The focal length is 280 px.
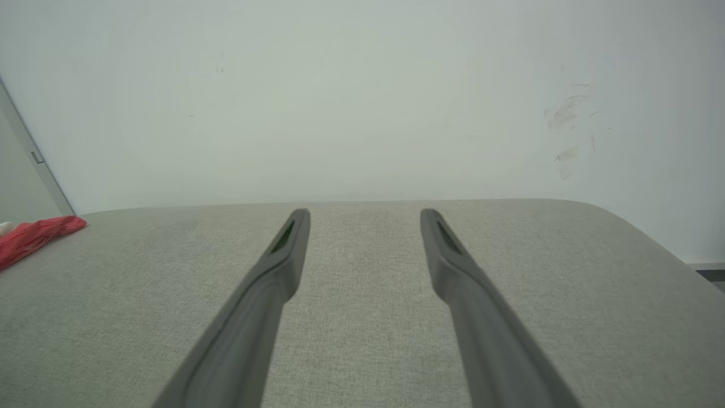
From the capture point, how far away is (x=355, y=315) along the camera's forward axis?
0.851 ft

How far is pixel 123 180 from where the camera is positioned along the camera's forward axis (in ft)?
2.51

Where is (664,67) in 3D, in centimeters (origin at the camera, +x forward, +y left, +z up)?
(49.6, -58.9, 26.0)

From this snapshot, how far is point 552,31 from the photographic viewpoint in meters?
0.50

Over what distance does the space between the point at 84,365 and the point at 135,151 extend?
0.67 meters

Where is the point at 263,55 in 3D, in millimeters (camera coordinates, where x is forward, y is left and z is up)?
(580, 208, 311)

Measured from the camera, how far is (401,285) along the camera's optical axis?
29.0 cm

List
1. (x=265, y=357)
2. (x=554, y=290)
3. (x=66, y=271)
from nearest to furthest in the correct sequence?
(x=265, y=357)
(x=554, y=290)
(x=66, y=271)

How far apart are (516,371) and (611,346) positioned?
25.6 cm

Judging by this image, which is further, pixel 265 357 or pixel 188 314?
pixel 188 314

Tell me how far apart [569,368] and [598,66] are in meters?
0.58

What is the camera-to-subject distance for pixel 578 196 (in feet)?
2.05

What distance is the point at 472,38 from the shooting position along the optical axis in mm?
523

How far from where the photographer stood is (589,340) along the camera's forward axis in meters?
0.22

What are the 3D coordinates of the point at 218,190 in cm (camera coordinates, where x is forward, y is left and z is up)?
(73.7, 38.4, 2.9)

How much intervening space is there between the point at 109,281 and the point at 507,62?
738 mm

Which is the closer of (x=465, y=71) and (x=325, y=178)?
(x=465, y=71)

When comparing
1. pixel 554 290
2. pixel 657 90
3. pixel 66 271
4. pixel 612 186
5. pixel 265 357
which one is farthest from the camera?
pixel 612 186

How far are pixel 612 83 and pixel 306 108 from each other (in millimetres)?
629

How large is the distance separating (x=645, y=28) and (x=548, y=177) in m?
0.32

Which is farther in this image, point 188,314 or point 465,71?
point 465,71

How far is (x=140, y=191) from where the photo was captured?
2.544 feet

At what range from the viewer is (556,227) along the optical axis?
1.241 ft
